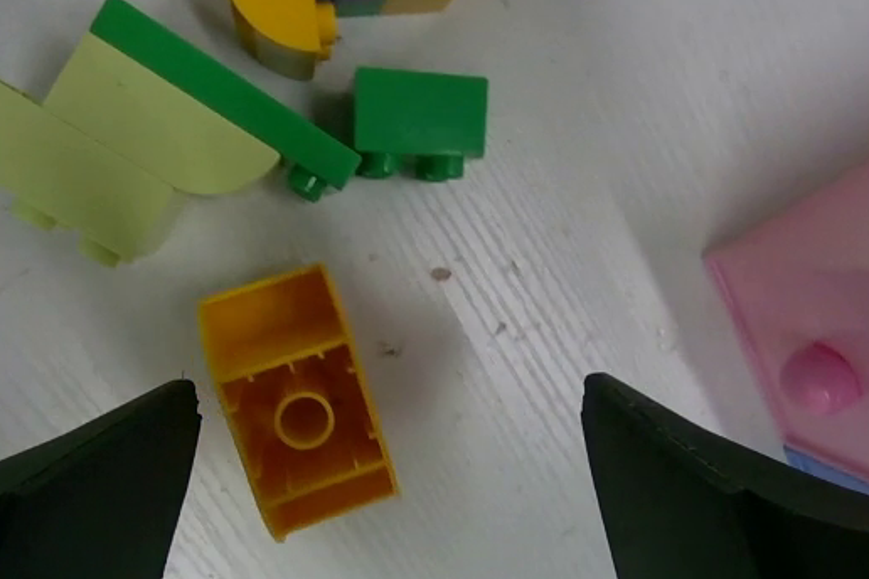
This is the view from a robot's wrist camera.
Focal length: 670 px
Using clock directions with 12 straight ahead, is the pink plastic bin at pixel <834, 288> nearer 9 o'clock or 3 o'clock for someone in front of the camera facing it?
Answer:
9 o'clock
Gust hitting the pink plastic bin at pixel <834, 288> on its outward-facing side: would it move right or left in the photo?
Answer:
left
